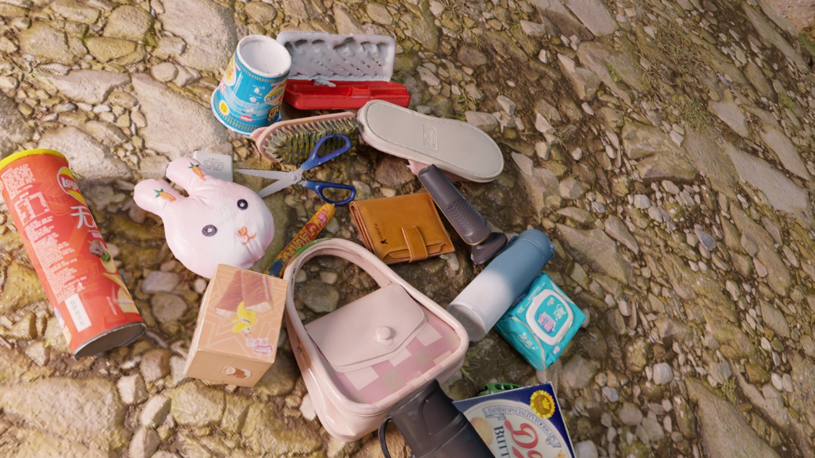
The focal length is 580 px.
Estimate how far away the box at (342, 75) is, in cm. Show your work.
Edges: (283, 95), (410, 95)
Physical size parallel to the image plane ≈ 18.9 cm
Size in the image = 410 − 283 = 127 px
Distance = focal length × physical size ÷ size in the image = 580 × 18.9 ÷ 127 = 86.3 cm
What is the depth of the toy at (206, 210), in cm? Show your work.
Edges: (171, 160), (250, 269)
Physical size parallel to the image plane ≈ 15.2 cm
Size in the image = √((250 − 171)² + (269 − 160)²) = 135 px
Distance = focal length × physical size ÷ size in the image = 580 × 15.2 ÷ 135 = 65.3 cm
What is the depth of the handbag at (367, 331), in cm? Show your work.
Edges: (305, 248), (407, 395)
Physical size parallel to the image plane ≈ 21.5 cm
Size in the image = √((407 − 305)² + (395 − 248)²) = 179 px
Distance = focal length × physical size ÷ size in the image = 580 × 21.5 ÷ 179 = 69.7 cm
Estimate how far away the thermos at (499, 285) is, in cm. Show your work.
Edges: (548, 237), (462, 325)
Physical size parallel to the image plane ≈ 17.7 cm
Size in the image = √((548 − 462)² + (325 − 237)²) = 123 px
Distance = focal length × physical size ÷ size in the image = 580 × 17.7 ÷ 123 = 83.5 cm
